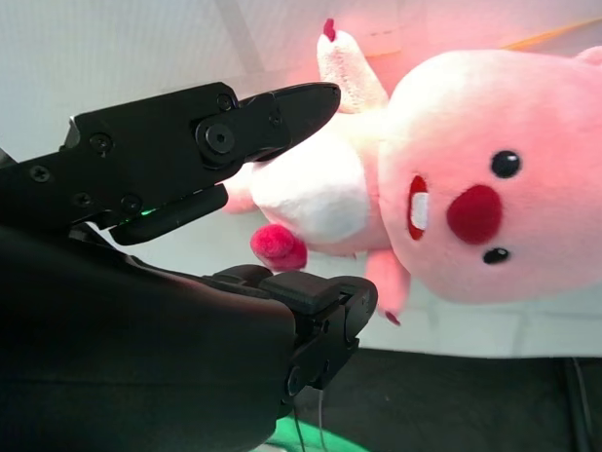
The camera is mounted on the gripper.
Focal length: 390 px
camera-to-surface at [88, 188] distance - 6.8 cm
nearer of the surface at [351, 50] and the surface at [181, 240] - the surface at [351, 50]
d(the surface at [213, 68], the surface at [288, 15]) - 5.7 cm
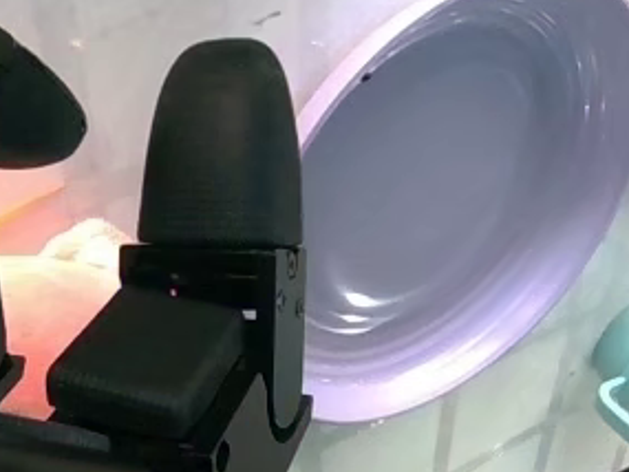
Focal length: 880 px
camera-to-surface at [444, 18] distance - 31.4 cm
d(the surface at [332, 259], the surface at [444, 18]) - 10.0 cm
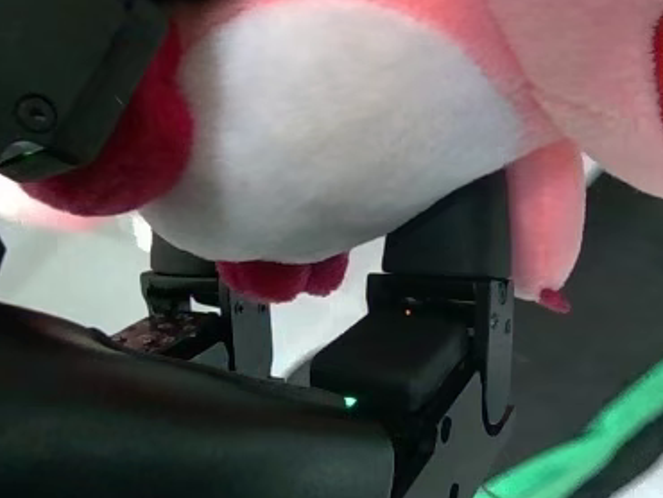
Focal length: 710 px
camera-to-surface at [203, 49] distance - 8.6 cm
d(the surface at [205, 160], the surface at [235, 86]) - 1.0 cm
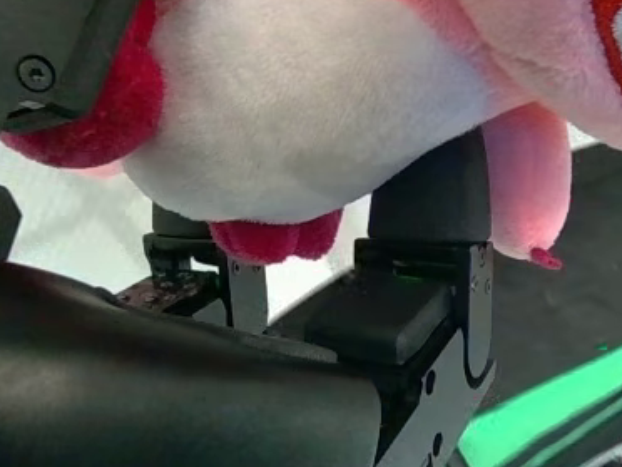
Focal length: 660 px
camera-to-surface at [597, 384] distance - 83.3 cm
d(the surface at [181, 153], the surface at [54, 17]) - 2.4 cm
